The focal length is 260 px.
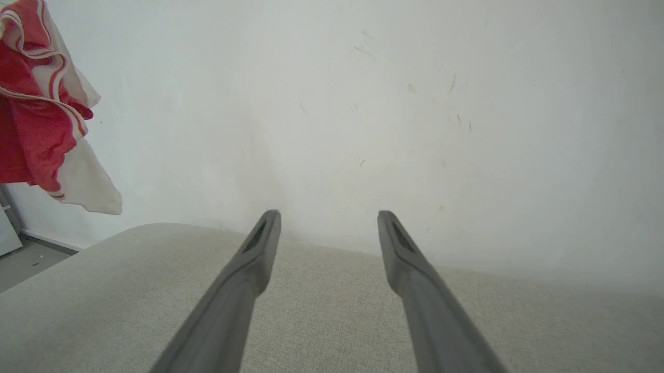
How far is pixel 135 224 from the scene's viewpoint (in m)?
0.86

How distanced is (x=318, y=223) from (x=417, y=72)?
36.2cm

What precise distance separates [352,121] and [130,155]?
0.68 m

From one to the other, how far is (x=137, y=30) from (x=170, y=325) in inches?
25.57

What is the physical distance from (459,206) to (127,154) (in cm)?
88.6

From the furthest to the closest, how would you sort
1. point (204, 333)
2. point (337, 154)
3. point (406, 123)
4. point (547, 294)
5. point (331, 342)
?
point (337, 154)
point (406, 123)
point (547, 294)
point (331, 342)
point (204, 333)

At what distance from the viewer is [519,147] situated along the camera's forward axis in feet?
1.28

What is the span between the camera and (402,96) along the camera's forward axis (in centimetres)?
42.7

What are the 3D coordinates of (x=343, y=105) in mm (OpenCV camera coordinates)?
(28, -149, 469)

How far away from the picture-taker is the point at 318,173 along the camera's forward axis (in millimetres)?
538

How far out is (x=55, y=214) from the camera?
1083mm

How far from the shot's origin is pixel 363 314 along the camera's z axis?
288 millimetres

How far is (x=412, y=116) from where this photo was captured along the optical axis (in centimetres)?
43.4

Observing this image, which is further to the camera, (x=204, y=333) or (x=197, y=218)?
(x=197, y=218)

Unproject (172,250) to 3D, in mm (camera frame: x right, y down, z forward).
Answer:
(-268, 112, 439)

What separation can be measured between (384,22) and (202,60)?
38.6cm

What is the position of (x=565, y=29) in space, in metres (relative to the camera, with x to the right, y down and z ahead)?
(0.320, -0.212, 0.321)

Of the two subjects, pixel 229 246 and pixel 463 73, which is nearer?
pixel 463 73

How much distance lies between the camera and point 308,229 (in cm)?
60.0

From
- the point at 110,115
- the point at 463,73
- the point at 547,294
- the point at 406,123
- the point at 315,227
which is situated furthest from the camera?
the point at 110,115

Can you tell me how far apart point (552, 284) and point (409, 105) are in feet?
1.35

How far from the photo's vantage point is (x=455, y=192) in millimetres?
453

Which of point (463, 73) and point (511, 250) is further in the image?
point (511, 250)
